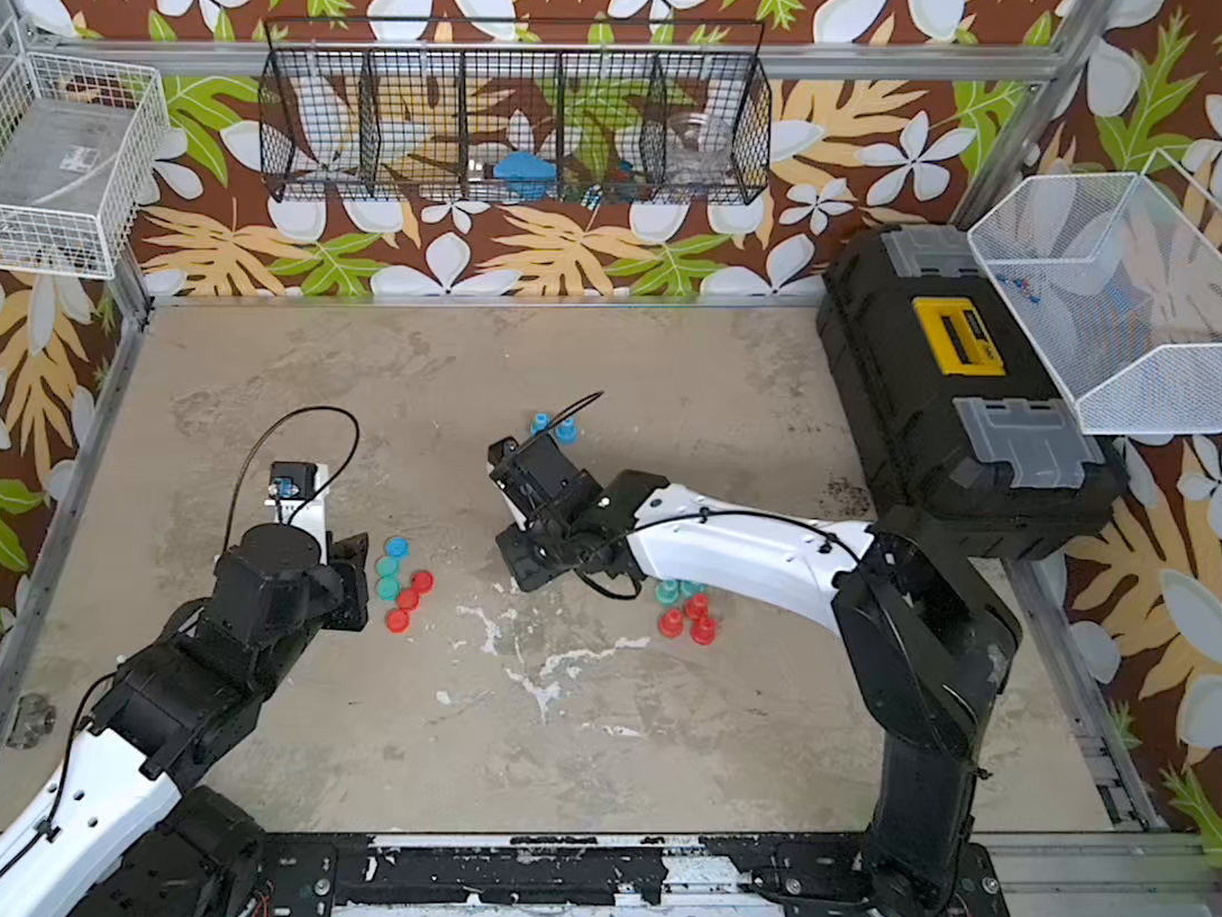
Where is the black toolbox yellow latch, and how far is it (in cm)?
(949, 423), 88.2 cm
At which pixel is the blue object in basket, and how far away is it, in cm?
(526, 174), 95.9 cm
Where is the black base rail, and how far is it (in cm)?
(819, 882), 76.0 cm
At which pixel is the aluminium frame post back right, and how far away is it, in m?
(1004, 136), 1.043 m
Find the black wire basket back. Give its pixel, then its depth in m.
(466, 111), 0.986 m
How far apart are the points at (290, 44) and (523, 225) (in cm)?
39.3
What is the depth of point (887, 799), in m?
0.613
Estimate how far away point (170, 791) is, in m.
0.508
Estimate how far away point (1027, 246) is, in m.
1.045
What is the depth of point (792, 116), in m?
1.035
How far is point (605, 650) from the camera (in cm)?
90.4
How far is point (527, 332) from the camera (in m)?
1.205
